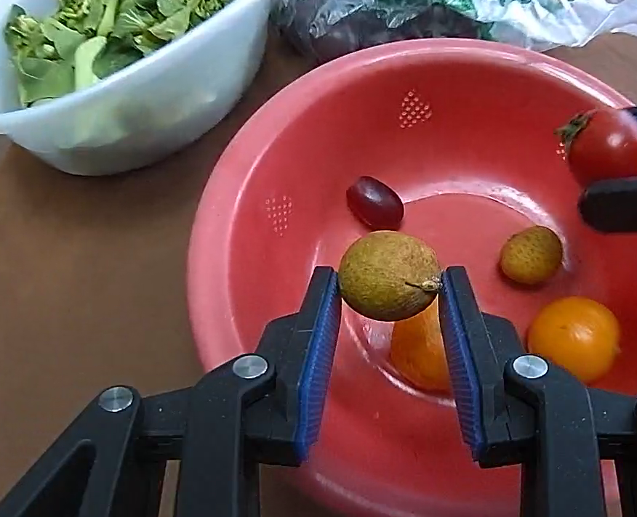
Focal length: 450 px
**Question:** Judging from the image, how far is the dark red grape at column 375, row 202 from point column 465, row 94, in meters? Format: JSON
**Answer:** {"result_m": 0.065}

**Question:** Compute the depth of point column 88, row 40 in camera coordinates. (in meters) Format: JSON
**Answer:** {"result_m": 0.213}

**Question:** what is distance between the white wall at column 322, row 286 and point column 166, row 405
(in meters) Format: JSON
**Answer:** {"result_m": null}

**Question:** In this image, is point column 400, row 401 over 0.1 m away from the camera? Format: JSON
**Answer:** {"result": true}

